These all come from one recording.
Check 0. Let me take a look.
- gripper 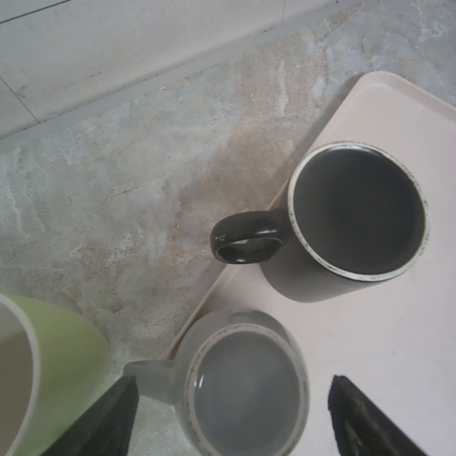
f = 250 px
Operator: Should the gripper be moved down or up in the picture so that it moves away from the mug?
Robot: down
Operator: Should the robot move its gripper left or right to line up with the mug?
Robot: right
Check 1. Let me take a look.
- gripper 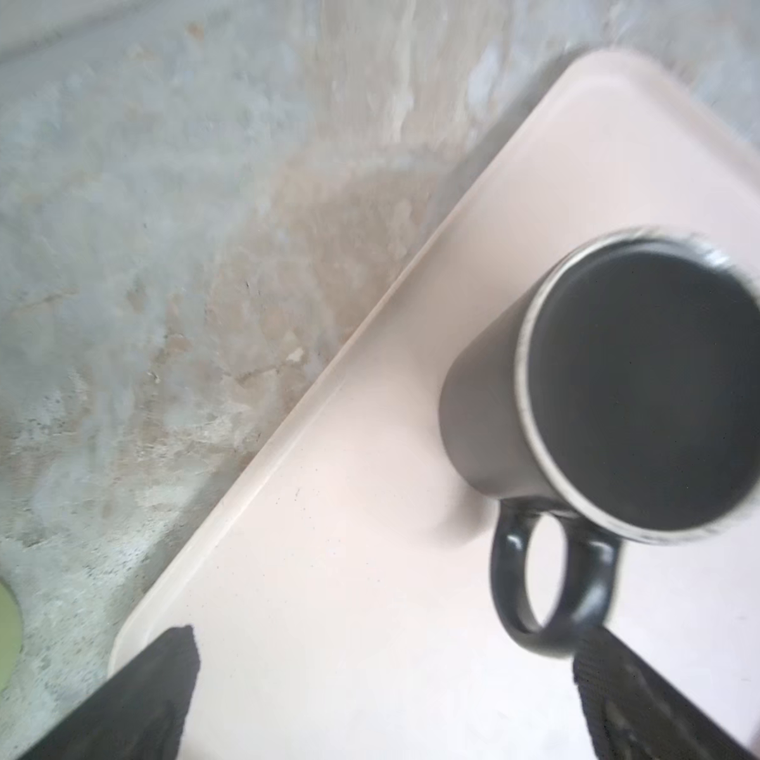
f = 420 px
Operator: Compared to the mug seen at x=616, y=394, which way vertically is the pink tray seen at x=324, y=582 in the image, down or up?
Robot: down
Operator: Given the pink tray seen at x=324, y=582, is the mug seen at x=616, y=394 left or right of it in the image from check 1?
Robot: right
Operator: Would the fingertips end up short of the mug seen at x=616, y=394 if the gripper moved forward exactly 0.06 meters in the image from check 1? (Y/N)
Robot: N
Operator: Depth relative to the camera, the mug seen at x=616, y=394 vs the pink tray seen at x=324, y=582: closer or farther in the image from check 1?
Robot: closer
